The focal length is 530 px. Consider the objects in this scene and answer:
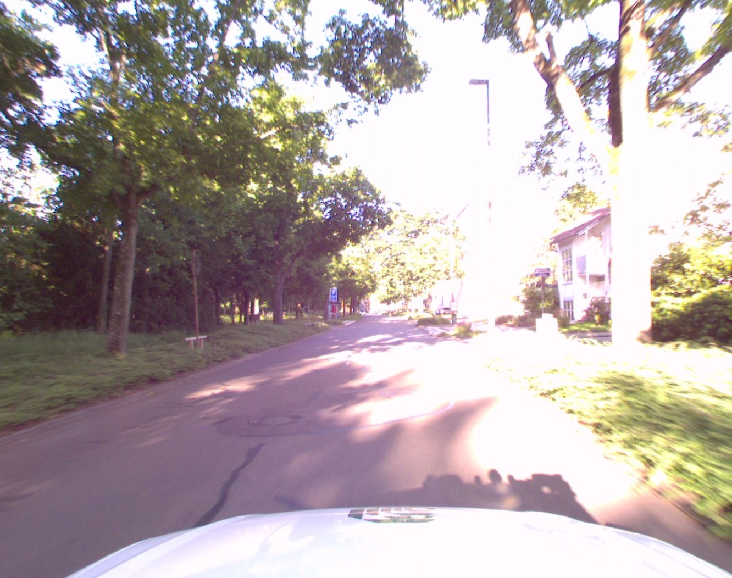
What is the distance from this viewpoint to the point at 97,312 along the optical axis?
26.6 m

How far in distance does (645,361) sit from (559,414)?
53.0 inches

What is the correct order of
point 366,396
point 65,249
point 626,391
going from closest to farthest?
point 626,391 → point 366,396 → point 65,249

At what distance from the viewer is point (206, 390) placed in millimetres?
10776

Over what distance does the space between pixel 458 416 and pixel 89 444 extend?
4.74m

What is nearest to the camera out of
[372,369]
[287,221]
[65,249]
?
[372,369]

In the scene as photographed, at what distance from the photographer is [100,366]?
35.0ft

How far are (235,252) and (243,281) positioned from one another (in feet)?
14.1

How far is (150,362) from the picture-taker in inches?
484

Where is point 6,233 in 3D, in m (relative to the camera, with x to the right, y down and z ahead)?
(-13.06, -1.97, 19.96)

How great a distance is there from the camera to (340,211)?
95.8 feet

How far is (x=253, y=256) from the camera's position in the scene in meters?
37.5

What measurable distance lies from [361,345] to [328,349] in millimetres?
1871

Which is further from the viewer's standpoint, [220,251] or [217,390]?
[220,251]

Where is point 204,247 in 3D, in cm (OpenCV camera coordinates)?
(-945, -236, 3170)

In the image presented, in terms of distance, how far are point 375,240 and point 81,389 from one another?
5999 centimetres

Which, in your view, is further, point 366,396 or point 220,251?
point 220,251

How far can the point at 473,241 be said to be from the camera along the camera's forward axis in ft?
231

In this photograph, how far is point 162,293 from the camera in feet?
88.6

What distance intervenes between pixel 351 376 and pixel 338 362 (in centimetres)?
318

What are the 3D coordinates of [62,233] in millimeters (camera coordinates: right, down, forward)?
(-12722, -2287, 22955)

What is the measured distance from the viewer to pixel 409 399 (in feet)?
28.5

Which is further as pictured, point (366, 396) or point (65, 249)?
point (65, 249)
